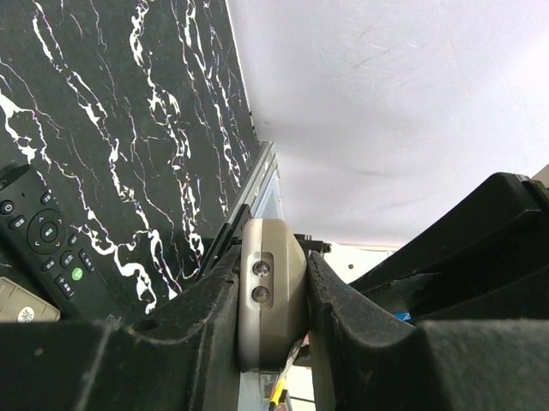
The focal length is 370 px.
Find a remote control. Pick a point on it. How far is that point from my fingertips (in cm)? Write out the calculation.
Where the fingertips would meet: pixel (275, 253), depth ≈ 14.9 cm
Remote control: pixel (14, 201), depth ≈ 21.6 cm
Ahead = object depth − fingertip depth = 21.6 − 14.9 = 6.7 cm
Right of the fingertips ≈ -15.5 cm
Down from the fingertips ≈ -2.2 cm
Straight-line distance = √(ahead² + right² + down²) = √(6.7² + (-15.5)² + (-2.2)²) = 17.0 cm
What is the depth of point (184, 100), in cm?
42.9
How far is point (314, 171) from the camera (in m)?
0.787
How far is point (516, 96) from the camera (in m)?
0.587
